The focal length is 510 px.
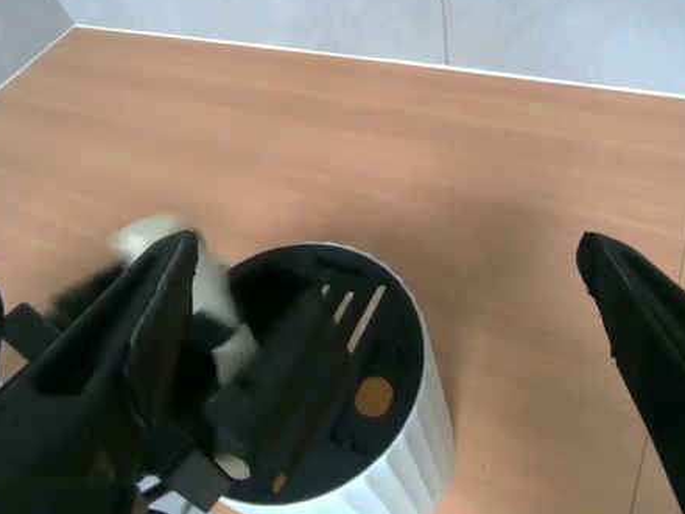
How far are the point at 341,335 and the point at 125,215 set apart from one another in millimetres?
513

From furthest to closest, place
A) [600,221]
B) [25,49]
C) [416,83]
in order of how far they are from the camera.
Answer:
[25,49], [416,83], [600,221]

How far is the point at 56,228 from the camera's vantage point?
0.71m

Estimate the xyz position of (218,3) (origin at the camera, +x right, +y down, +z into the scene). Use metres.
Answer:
(-0.192, -0.393, 0.791)

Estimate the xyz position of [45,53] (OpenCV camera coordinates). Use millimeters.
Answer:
(-569, -390, 979)

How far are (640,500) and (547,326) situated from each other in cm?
15.7

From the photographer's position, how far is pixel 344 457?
9.64 inches

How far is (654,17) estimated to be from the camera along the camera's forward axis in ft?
1.68

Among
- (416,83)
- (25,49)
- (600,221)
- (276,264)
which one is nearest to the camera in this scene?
(276,264)

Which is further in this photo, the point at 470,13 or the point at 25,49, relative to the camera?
the point at 25,49

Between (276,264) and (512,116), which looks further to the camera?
(512,116)

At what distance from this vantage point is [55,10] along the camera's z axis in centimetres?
97.1

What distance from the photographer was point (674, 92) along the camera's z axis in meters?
0.56

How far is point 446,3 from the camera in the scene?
61.3 cm

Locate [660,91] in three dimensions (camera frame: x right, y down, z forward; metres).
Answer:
(0.364, -0.190, 0.570)

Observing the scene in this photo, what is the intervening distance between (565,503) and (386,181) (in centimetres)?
39.7

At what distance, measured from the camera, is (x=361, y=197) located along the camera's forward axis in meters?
0.63

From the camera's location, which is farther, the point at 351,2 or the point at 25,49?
the point at 25,49

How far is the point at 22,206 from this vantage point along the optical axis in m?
0.76

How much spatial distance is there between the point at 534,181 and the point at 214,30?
0.58 m

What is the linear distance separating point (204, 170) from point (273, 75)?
7.96 inches

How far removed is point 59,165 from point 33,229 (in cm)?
14.0

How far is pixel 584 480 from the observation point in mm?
386
